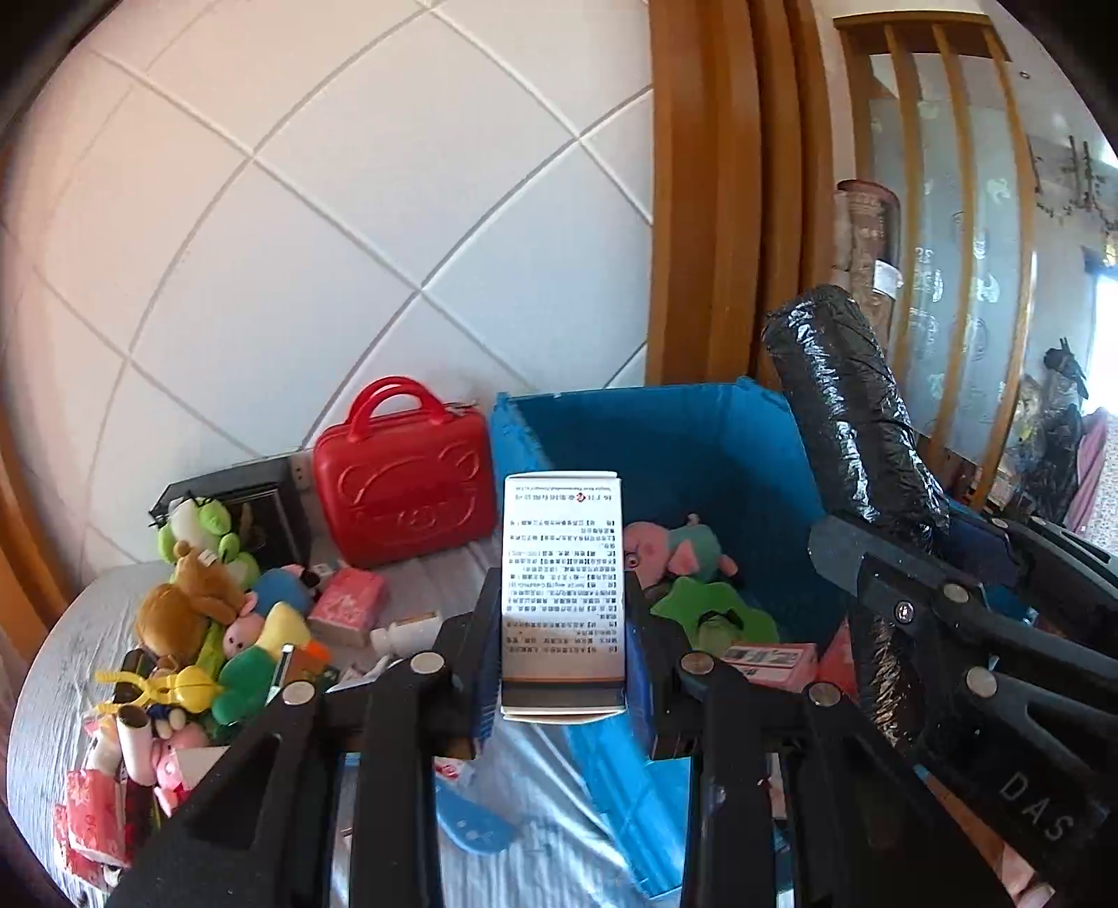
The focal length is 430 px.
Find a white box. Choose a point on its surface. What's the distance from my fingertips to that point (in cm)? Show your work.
Where the fingertips would meet: pixel (554, 584), depth ≈ 13.1 cm
White box: pixel (563, 594), depth ≈ 9.7 cm
Forward = object depth − fingertip depth = 9.7 − 13.1 = -3.4 cm
Right of the fingertips ≈ 0.2 cm
Down from the fingertips ≈ -0.6 cm
Total distance = √(forward² + right² + down²) = √((-3.4)² + 0.2² + (-0.6)²) = 3.5 cm
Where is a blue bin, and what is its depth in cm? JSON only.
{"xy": [671, 448], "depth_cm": 65.0}
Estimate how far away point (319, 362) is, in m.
0.63
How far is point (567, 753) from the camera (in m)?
0.41
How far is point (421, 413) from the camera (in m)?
0.67
